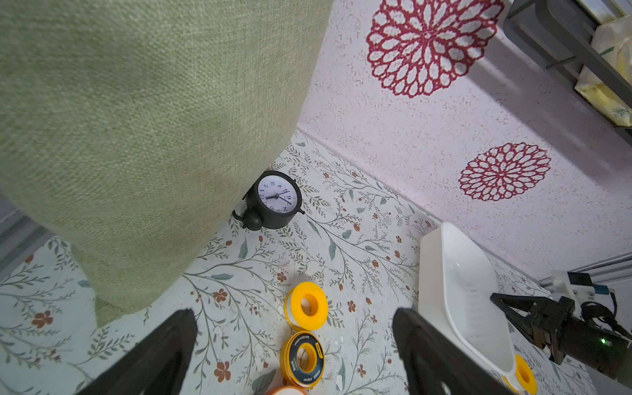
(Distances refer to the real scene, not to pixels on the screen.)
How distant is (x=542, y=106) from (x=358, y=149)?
36.4cm

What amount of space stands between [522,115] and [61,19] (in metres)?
0.67

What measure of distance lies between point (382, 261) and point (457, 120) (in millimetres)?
336

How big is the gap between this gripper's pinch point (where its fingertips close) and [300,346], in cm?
22.5

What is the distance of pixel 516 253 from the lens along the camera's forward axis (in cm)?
67.6

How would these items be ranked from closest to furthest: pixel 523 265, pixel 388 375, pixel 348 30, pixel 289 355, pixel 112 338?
pixel 112 338
pixel 289 355
pixel 388 375
pixel 348 30
pixel 523 265

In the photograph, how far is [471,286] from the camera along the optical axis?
1.660ft

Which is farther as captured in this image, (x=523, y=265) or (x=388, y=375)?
(x=523, y=265)

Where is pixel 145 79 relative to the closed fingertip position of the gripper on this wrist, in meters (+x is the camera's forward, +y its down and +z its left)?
(0.010, -0.102, 0.074)

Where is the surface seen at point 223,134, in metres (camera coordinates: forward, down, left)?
(0.164, -0.042, 0.057)

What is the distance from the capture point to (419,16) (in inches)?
15.74

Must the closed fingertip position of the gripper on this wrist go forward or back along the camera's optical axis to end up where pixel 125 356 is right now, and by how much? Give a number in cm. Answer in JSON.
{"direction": "back", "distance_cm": 3.3}

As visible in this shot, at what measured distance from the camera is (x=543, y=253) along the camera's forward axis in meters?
0.66

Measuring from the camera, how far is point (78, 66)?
8.7 centimetres

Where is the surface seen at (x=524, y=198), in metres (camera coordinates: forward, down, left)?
(0.563, 0.007, -0.572)

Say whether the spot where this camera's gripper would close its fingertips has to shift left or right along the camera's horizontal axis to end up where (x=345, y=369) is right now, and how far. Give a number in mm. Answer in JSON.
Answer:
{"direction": "right", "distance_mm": 63}

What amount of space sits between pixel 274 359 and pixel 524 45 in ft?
1.76

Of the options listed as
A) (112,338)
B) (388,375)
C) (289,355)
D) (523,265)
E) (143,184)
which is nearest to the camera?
(143,184)

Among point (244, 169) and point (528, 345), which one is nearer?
point (244, 169)

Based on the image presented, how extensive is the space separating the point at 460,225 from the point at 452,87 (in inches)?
15.51

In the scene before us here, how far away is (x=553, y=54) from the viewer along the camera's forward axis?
31.4cm

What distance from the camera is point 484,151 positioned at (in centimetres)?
51.2

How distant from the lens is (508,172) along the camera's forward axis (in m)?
0.53

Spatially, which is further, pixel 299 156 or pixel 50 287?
pixel 299 156

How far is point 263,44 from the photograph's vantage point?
6.41 inches

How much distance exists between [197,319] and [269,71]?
26.3 cm

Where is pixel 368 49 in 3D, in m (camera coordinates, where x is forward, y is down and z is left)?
(0.443, -0.274, -0.136)
